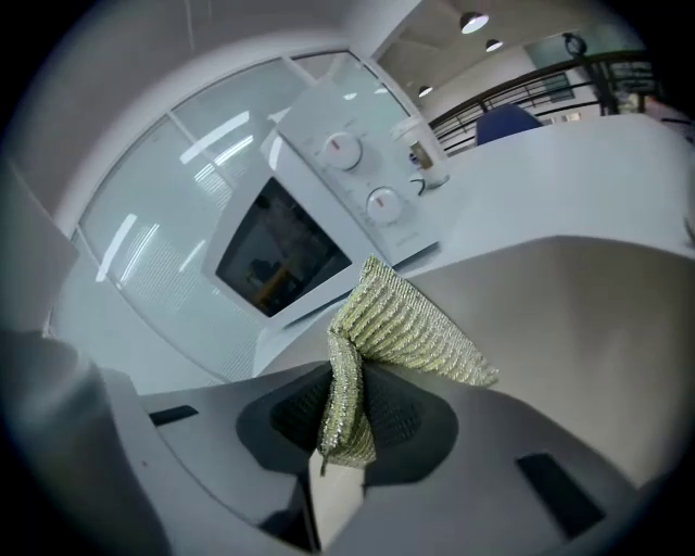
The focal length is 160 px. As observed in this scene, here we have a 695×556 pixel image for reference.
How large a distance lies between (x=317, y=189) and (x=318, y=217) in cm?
3.5

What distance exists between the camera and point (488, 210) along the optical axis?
0.653ft

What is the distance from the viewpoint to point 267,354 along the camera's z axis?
1.234ft

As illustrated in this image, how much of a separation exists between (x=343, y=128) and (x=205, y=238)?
1.150m

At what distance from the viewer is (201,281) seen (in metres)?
0.807

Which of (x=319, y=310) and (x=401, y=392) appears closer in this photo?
(x=401, y=392)

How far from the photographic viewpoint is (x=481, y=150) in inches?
13.61

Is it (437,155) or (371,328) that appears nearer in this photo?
(371,328)

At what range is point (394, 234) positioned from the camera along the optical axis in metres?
0.205

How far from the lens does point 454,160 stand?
1.454ft

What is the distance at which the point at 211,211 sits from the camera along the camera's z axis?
82.6cm

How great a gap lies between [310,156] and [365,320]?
18.0cm

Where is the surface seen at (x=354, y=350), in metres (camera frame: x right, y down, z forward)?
(0.002, 0.046, 0.098)

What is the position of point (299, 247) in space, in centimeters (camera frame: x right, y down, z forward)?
(-8.0, -4.7, 24.3)

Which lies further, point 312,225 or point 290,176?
point 312,225

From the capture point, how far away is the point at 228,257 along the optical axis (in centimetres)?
27.3

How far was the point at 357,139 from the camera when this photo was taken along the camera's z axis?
0.460ft

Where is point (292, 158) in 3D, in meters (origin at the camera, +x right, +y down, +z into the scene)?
(-0.065, -0.133, 0.153)

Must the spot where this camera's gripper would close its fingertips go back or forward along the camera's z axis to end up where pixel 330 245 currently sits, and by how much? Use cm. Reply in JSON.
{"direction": "forward", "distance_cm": 12.6}

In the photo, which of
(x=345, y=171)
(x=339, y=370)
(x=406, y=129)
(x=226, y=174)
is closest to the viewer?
(x=339, y=370)

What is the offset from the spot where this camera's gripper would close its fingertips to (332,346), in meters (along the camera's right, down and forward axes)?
(-0.005, -0.009, -0.008)

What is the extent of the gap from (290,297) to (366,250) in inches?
7.36

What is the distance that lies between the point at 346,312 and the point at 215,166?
138.0 cm

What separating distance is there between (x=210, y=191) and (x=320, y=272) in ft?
3.838

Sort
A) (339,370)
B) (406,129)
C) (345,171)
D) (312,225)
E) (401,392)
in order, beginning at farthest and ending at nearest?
1. (406,129)
2. (312,225)
3. (345,171)
4. (339,370)
5. (401,392)

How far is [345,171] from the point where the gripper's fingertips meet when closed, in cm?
18.0

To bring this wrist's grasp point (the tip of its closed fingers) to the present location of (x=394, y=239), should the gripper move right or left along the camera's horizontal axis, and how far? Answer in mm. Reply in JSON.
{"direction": "right", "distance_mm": 64}
